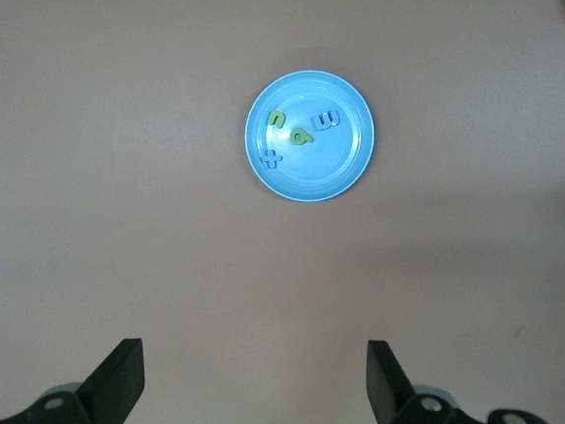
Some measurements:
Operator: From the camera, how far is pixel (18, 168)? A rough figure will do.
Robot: 65 centimeters
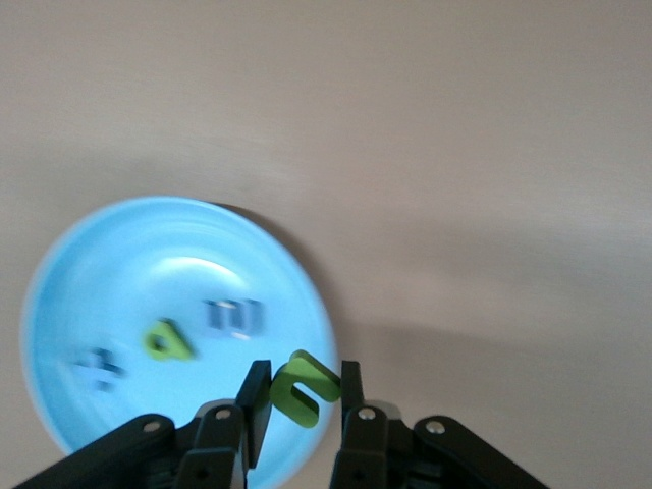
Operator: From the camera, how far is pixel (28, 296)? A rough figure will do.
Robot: 27 centimeters
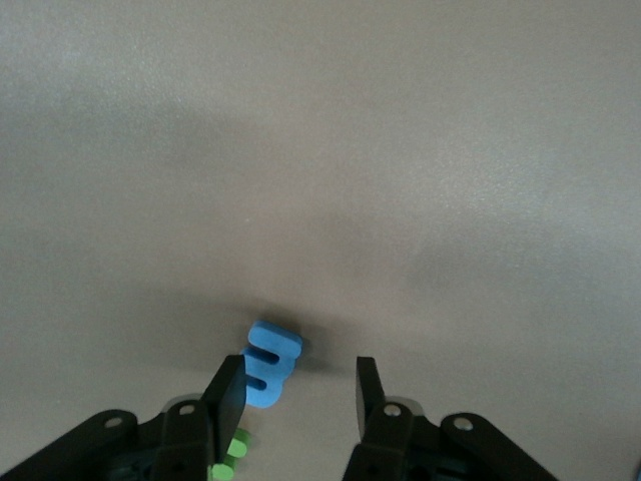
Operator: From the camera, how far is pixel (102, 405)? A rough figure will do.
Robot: 18 centimeters
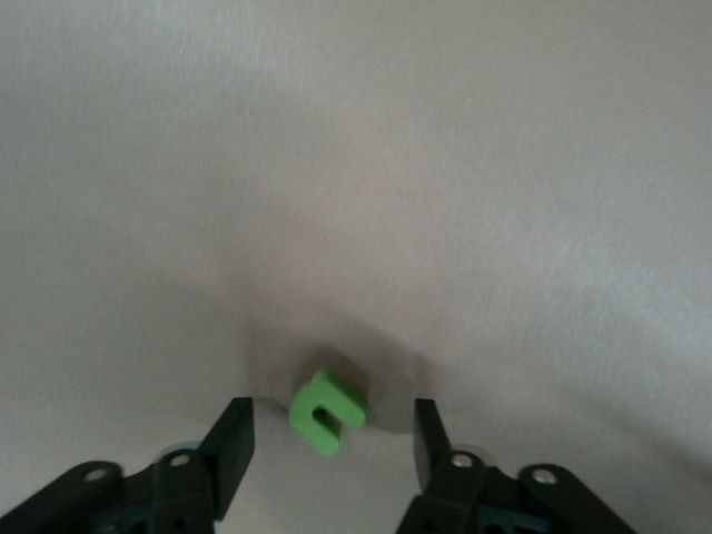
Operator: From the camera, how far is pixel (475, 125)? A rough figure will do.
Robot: 14 centimeters
